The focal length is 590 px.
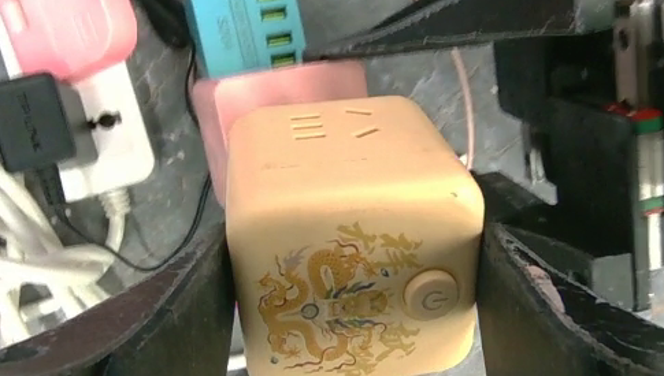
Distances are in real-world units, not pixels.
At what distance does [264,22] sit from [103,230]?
5.18 inches

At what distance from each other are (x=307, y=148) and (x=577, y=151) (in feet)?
0.321

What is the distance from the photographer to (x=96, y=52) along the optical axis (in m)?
0.238

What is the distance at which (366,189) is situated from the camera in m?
0.122

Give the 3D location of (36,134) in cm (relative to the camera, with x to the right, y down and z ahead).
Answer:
(-10.9, -2.0, 22.3)

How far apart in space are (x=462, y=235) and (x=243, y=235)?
0.150 ft

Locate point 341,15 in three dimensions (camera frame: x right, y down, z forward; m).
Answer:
(0.006, -0.097, 0.329)

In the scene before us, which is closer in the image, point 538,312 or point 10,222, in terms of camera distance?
point 538,312

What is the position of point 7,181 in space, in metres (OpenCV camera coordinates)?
(-0.133, -0.003, 0.251)

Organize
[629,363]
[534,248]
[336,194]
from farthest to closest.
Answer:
[534,248], [336,194], [629,363]

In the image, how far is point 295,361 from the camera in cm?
13.5

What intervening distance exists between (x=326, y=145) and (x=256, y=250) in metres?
0.032

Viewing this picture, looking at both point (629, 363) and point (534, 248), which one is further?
point (534, 248)

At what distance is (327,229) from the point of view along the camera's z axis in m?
0.122

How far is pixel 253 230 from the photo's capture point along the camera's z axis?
121 millimetres

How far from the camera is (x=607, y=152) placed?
0.168m

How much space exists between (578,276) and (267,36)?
0.181 meters

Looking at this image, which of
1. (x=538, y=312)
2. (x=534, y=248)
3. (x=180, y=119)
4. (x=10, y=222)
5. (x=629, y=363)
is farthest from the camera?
(x=180, y=119)

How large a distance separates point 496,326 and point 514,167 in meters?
0.257

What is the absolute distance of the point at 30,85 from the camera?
22.2 cm

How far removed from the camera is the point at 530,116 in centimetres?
22.0

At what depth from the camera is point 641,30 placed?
0.501 ft

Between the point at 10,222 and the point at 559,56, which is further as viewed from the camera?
the point at 10,222
